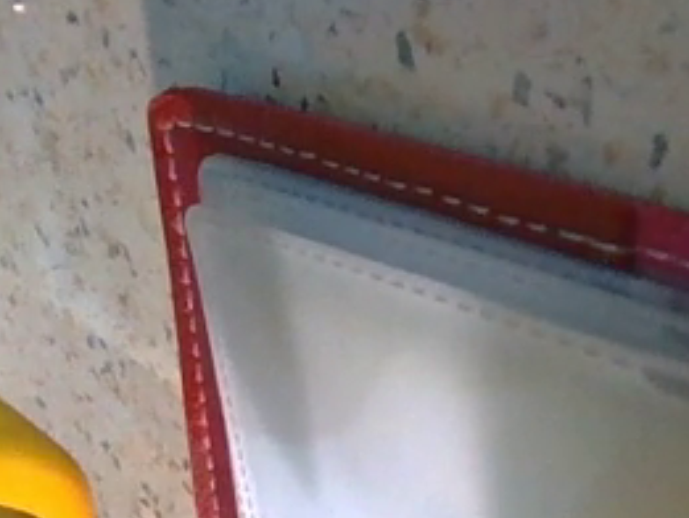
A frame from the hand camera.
the spot at pixel column 323, row 35 distance from lens:
0.096m
more distant: the spot at pixel column 77, row 379 or the spot at pixel column 616, row 429:
the spot at pixel column 77, row 379
measured depth of the spot at pixel column 320, row 307:
0.091m
distant one of the spot at pixel column 64, row 479, the spot at pixel column 524, row 228:
the spot at pixel column 64, row 479
the spot at pixel column 582, row 204 range from camera:
0.073m
the spot at pixel column 616, row 429 / the spot at pixel column 524, row 228 distance:
0.017m
